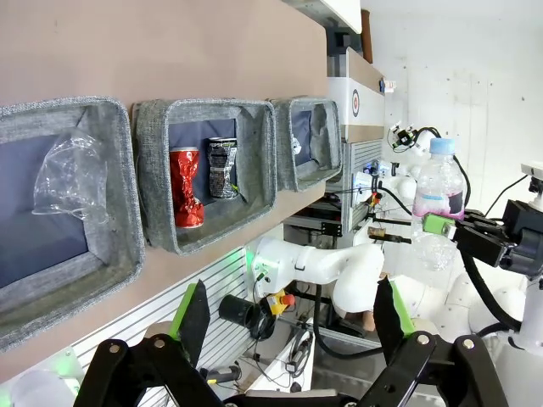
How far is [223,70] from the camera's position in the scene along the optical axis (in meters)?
0.551

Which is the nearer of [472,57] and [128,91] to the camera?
[128,91]

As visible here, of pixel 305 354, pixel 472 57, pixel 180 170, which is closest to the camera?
pixel 180 170

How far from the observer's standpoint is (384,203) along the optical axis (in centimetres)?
263.1

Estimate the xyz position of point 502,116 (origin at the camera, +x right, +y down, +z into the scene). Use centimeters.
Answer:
(261.0, -104.8, 270.5)

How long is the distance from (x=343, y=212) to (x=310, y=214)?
0.322 m

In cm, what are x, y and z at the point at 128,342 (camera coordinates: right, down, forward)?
(-32.8, 30.2, 59.4)

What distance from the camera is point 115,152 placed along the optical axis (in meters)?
0.321

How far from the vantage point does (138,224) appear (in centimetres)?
34.4

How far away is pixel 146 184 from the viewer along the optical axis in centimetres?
40.4

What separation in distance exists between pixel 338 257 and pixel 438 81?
10.361ft

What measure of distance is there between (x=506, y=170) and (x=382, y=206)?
1.773 m

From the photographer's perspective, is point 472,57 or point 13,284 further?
point 472,57

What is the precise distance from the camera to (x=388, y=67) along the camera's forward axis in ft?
10.725

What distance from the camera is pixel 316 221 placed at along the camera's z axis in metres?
2.158

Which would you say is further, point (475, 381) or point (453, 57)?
point (453, 57)

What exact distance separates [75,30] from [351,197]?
186.9cm

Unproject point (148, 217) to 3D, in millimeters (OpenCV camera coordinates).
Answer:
(-186, 14, 428)

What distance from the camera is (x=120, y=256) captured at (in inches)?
14.70

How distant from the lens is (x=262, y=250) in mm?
990

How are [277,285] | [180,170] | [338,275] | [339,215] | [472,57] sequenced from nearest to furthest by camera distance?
1. [180,170]
2. [338,275]
3. [277,285]
4. [339,215]
5. [472,57]

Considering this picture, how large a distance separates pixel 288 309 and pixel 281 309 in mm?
144

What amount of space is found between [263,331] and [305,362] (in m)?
0.371
